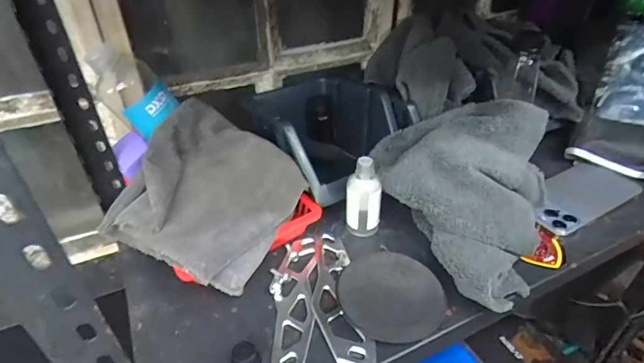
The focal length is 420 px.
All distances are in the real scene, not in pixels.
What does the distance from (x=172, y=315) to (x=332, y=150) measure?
0.931 feet

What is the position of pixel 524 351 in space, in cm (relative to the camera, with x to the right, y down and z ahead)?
(34.8, 29.1, 72.3)

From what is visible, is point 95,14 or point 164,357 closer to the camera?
point 164,357

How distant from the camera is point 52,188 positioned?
570mm

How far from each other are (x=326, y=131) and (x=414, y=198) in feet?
0.715

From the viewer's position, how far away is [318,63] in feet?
2.006

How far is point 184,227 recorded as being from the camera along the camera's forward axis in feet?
1.395

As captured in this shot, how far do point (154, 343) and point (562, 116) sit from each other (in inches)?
21.73

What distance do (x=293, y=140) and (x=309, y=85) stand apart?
16.5cm

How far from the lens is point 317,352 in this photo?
359 millimetres

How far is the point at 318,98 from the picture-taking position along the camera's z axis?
0.604m

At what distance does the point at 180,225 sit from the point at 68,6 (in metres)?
0.262

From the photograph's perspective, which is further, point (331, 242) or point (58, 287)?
point (331, 242)

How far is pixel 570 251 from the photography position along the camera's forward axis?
0.445 m

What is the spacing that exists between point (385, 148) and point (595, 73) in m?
0.355

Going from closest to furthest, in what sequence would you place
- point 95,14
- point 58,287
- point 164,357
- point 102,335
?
point 58,287 < point 102,335 < point 164,357 < point 95,14

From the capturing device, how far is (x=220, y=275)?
15.68 inches

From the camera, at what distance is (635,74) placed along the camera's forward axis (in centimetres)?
57.8

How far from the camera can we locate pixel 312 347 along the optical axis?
14.24 inches

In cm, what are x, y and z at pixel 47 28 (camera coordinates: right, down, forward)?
(-24.5, -13.6, 37.6)

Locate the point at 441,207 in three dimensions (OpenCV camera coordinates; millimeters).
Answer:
(116, 25, 410)

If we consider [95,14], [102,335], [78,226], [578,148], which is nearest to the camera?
[102,335]

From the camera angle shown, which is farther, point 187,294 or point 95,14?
point 95,14
